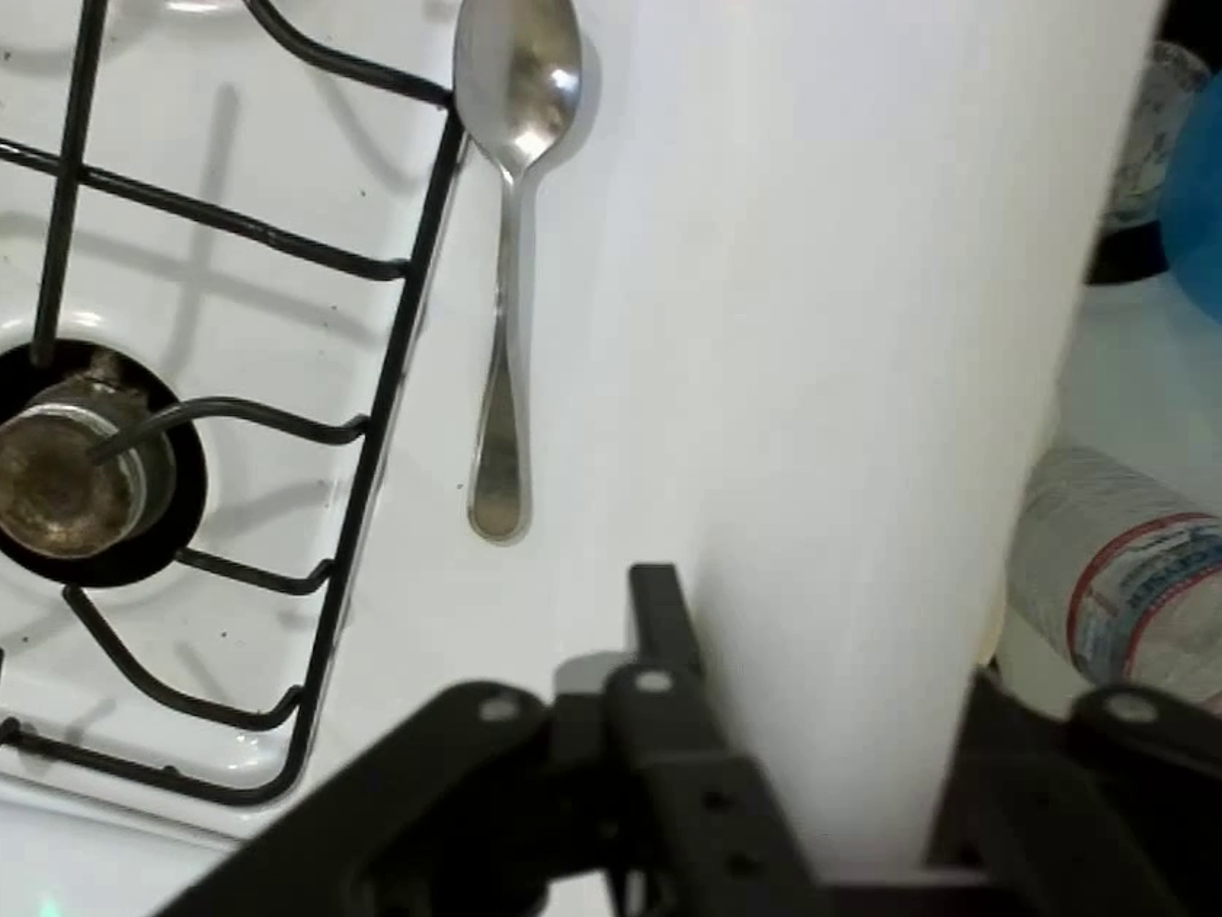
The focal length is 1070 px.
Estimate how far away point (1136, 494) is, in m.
0.339
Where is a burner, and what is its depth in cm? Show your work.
Pixel: (93, 521)
Edges: (61, 342), (96, 587)
Size in pixels = sqrt((96 - 61)**2 + (587 - 342)**2) = 247 px
Physical size ~ 9.9 cm
Distance = focal length * physical size / size in pixels = 1070 * 9.9 / 247 = 42.9 cm
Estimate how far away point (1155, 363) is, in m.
0.390
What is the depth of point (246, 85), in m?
0.378
